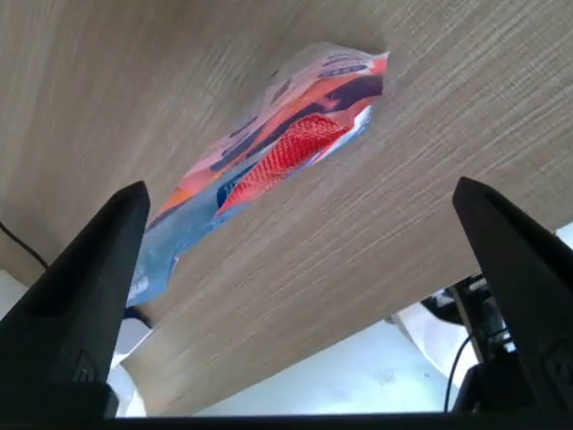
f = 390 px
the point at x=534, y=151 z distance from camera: 9.5 inches
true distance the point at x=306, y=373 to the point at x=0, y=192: 56.2 inches
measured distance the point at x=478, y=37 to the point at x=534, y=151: 3.0 inches
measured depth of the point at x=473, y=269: 11.6 inches
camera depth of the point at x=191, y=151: 12.4 inches
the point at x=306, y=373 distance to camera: 63.5 inches
